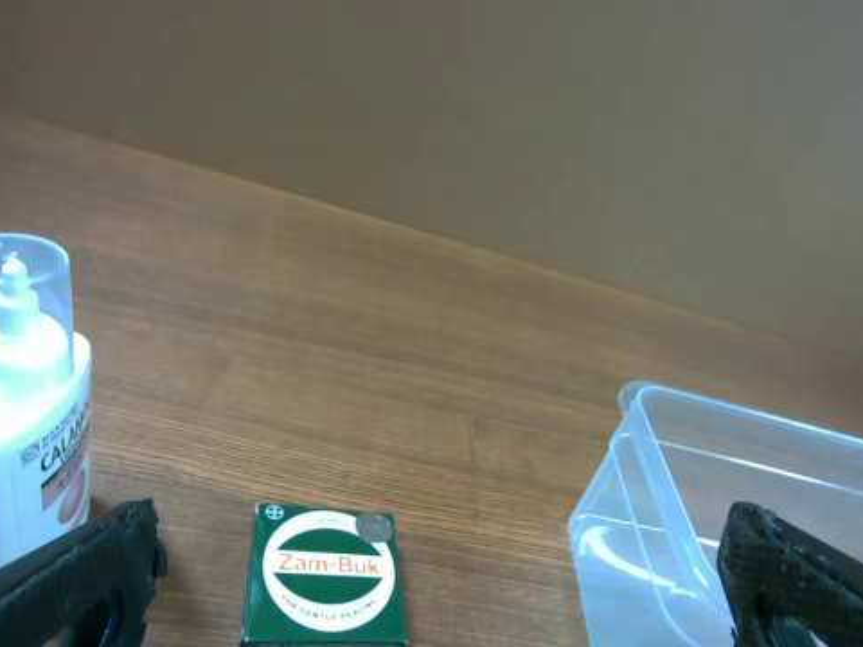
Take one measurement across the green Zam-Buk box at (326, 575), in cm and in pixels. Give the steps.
Physical span ≈ 6.2 cm
Endpoints: (249, 575), (400, 575)
Span in pixels = 400 - 249 = 151 px
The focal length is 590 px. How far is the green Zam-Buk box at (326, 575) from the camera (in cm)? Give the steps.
Depth = focal length * physical span / span in pixels = 590 * 6.2 / 151 = 24.2 cm
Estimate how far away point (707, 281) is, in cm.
64.9
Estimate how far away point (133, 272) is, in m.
0.409
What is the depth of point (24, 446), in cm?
17.1
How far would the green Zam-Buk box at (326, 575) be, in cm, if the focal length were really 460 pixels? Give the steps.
Depth = focal length * physical span / span in pixels = 460 * 6.2 / 151 = 18.9 cm
